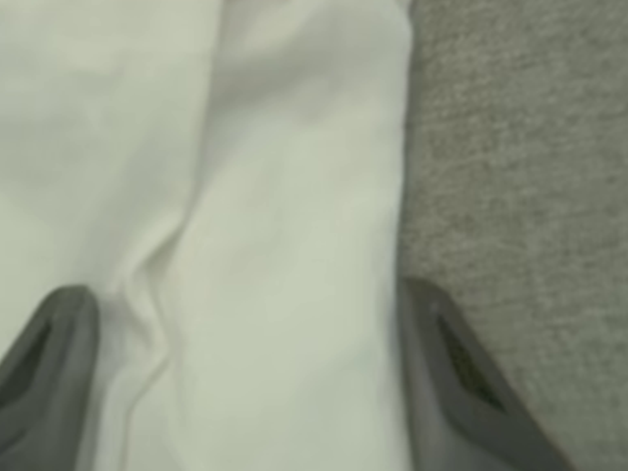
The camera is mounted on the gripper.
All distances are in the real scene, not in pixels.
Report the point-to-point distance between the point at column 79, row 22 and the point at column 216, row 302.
4.1 cm

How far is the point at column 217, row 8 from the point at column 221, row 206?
2.4 cm

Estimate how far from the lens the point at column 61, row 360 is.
8.8 cm

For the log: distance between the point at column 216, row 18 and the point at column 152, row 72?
1.0 cm

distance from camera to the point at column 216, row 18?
9.9 cm

